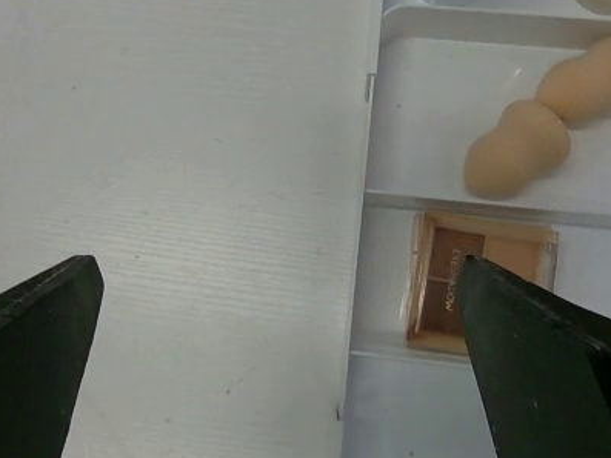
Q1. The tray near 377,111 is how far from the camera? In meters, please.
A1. 0.343

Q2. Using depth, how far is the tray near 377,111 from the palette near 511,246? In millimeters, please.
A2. 103

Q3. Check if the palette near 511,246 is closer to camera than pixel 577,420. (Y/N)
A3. N

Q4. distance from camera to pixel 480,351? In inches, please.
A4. 5.3

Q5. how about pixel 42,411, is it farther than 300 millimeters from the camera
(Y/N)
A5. N

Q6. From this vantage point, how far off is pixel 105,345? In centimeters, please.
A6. 33.6

